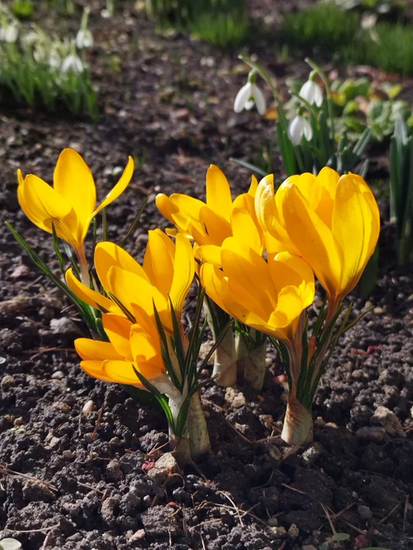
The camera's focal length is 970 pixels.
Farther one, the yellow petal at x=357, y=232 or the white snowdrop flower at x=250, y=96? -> The white snowdrop flower
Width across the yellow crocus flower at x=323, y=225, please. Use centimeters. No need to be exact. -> 5 centimeters
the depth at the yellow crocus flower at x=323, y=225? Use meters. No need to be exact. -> 0.34 meters
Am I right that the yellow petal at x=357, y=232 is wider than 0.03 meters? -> No
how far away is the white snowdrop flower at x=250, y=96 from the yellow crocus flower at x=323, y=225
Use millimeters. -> 199 millimeters
